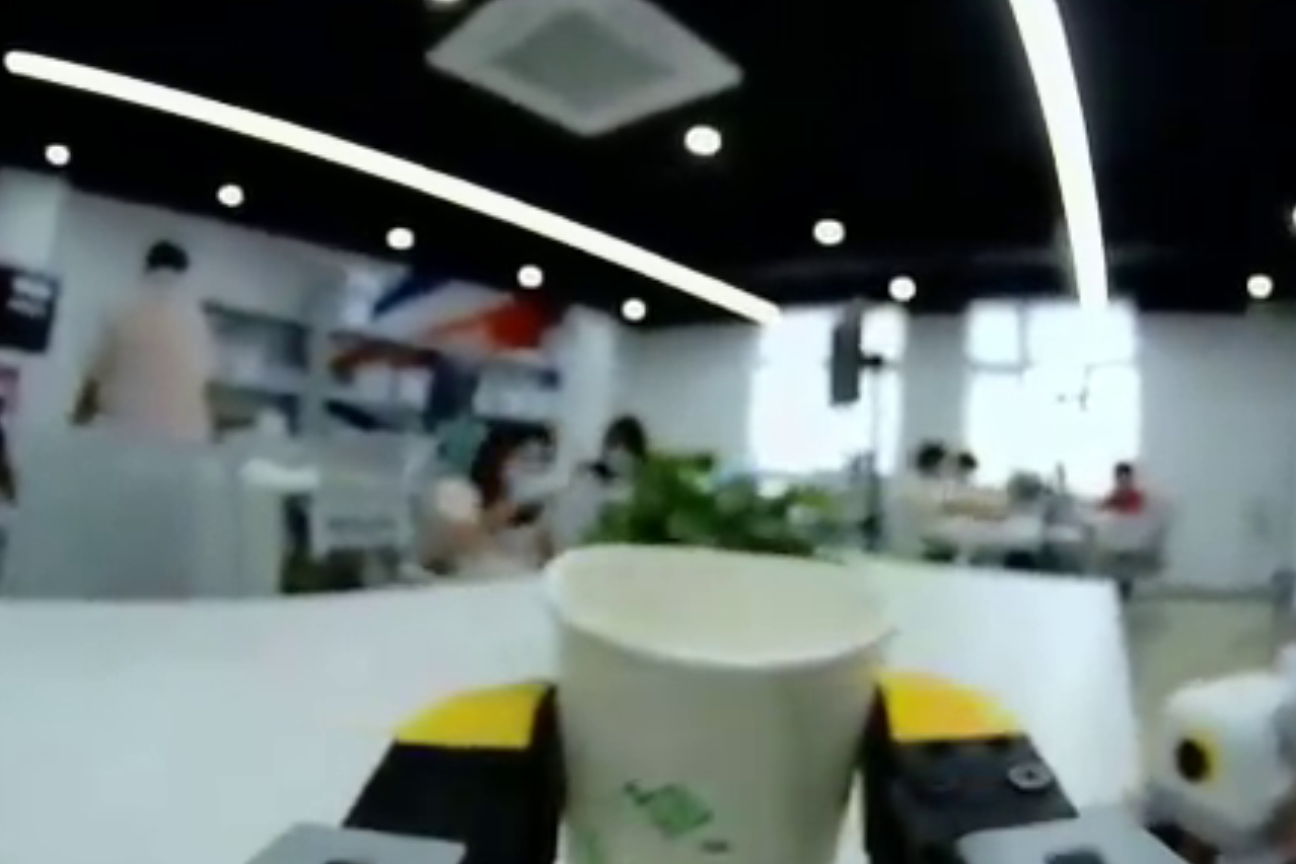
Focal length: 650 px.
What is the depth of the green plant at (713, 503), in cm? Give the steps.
Actual size ≈ 28.0 cm
Edge pixels: (624, 497), (837, 513)
Size in pixels = √((837 − 624)² + (513 − 497)²) = 214 px
Depth = focal length × actual size / size in pixels = 650 × 28.0 / 214 = 85.0 cm
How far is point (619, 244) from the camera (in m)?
4.713
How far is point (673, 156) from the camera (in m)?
4.014
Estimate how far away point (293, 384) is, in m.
4.426
